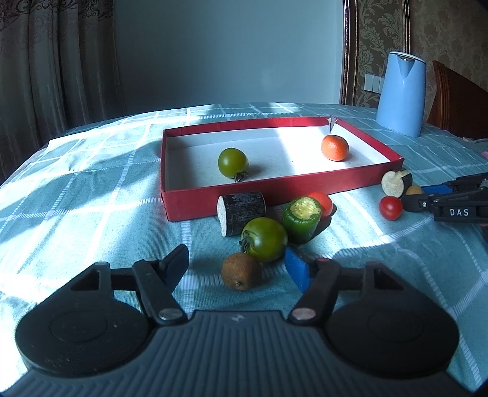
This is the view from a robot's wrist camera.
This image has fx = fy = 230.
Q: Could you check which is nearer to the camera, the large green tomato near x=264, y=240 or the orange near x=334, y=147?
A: the large green tomato
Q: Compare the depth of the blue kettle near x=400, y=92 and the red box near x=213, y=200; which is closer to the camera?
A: the red box
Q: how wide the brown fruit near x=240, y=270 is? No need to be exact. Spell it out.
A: twenty-seven millimetres
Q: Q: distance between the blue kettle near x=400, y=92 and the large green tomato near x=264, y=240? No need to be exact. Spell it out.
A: five hundred ninety-six millimetres
